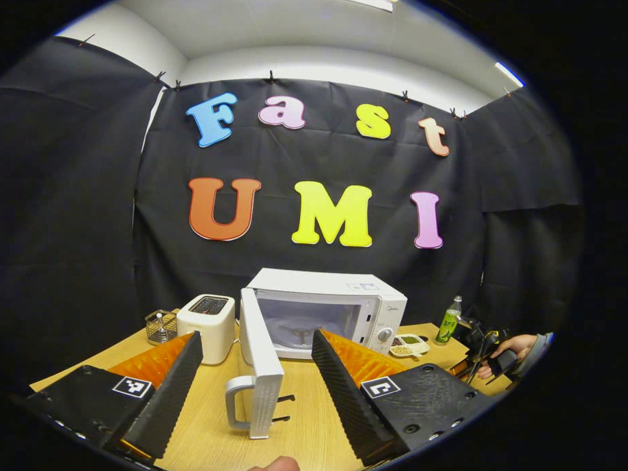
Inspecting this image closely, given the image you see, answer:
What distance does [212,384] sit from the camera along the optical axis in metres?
0.334

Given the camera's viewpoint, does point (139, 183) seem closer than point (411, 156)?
Yes

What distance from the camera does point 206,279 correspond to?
2.552 ft

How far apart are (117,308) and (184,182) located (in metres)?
0.689

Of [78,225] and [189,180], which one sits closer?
[78,225]

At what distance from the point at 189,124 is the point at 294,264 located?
2.923 feet

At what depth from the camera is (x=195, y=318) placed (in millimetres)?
397

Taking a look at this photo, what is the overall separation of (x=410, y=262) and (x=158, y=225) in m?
1.088

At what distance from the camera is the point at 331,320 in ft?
1.874

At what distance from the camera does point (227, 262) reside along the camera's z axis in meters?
0.802

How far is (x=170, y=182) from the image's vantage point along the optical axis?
75.6cm

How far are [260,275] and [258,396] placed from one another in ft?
1.575

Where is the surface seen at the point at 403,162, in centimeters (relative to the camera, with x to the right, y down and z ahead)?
(44.3, -38.5, 93.1)

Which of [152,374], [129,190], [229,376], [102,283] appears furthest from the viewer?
[129,190]

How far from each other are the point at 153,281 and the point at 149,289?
0.165ft

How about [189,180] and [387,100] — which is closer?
[189,180]

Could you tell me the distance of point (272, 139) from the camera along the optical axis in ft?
2.864

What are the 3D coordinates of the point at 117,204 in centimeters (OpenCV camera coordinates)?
(-75.7, -15.1, 59.1)

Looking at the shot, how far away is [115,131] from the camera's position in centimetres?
50.9

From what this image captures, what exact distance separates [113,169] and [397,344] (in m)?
1.284

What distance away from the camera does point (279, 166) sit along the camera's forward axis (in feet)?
2.874

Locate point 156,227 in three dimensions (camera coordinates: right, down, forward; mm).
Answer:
(-644, -41, 730)

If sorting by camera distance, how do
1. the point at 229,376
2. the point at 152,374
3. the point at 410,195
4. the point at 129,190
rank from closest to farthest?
the point at 152,374
the point at 229,376
the point at 129,190
the point at 410,195
